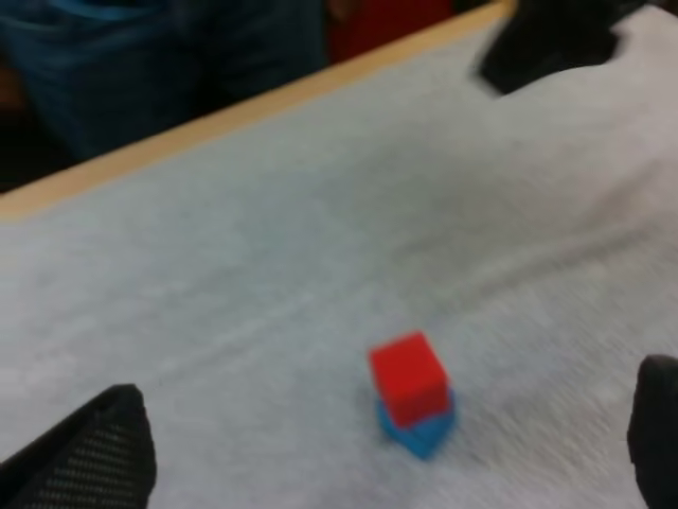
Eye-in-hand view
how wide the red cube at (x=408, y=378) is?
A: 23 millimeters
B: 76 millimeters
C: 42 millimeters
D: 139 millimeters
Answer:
C: 42 millimeters
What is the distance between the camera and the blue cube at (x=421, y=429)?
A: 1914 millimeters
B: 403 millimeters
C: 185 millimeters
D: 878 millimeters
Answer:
B: 403 millimeters
